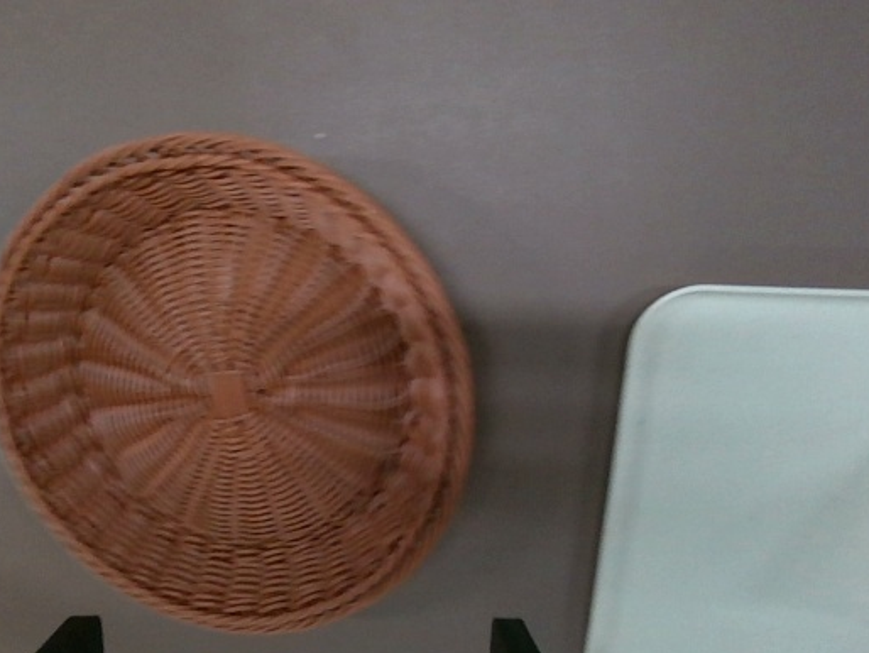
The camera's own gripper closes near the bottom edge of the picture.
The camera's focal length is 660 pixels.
How far the fingers are from the tray at (753, 510)? Round it.
0.33m.
